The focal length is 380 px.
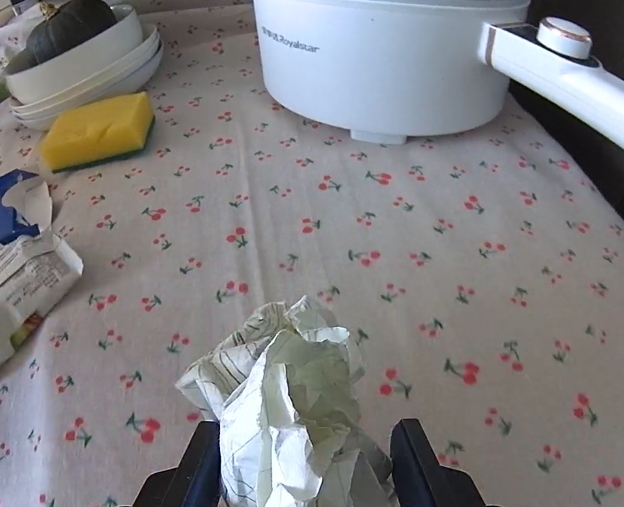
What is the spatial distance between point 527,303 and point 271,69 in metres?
0.261

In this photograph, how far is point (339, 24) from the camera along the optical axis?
263 mm

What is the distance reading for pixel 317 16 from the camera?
26.6cm

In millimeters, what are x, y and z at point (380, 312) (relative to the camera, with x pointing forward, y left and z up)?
(223, -35, -30)

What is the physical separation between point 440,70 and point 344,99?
7.2 centimetres

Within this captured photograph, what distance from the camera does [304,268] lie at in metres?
0.245

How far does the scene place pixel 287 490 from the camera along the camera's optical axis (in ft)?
0.262

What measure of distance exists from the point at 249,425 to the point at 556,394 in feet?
0.544

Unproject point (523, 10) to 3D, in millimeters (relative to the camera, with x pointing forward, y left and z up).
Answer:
(263, -154, 185)

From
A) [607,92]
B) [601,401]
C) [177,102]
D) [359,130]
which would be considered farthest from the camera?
[177,102]

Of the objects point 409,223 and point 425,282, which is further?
point 409,223

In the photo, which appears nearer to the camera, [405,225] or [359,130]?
[405,225]

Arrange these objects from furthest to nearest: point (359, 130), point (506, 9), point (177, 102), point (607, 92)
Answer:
point (177, 102) → point (359, 130) → point (506, 9) → point (607, 92)

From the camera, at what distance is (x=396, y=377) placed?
0.197 metres

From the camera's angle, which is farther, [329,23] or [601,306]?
[329,23]

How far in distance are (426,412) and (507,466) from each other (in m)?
0.045

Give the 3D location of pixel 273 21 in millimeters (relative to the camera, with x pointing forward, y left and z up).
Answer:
(297, 28, 175)

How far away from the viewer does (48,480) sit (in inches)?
6.37

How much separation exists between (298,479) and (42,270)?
22.8 cm

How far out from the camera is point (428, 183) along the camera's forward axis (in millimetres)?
295

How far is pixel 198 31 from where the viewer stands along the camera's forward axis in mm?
467

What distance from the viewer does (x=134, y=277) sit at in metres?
0.245

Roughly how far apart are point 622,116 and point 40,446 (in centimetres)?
36.3
